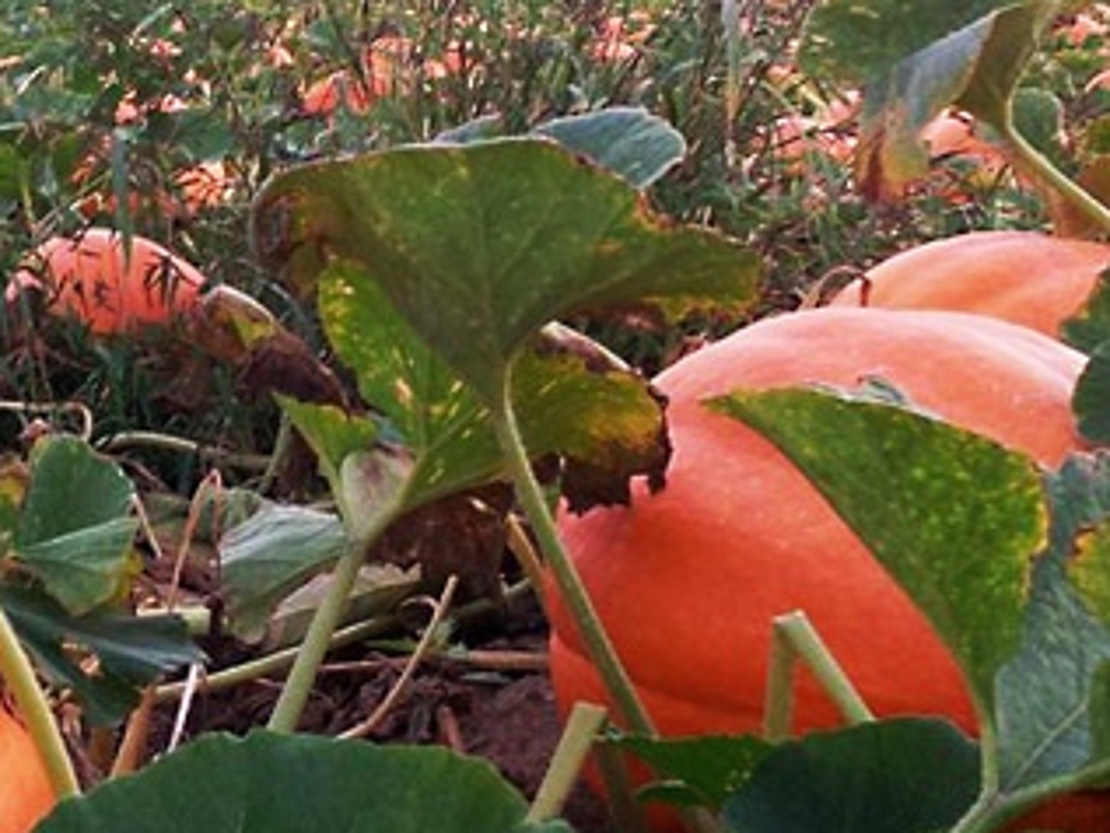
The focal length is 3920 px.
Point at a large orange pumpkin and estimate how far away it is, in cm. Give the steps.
Pixel: (782, 526)
Endpoints: (565, 701), (1006, 323)
Size in the image = √((1006 - 565)² + (701 - 323)²) = 581 px
True size ≈ 27.9 cm
Distance = focal length × true size / size in the image = 3920 × 27.9 / 581 = 188.2 cm
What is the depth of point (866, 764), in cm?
147.2
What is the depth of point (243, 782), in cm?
134.4
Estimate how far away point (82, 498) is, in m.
1.776
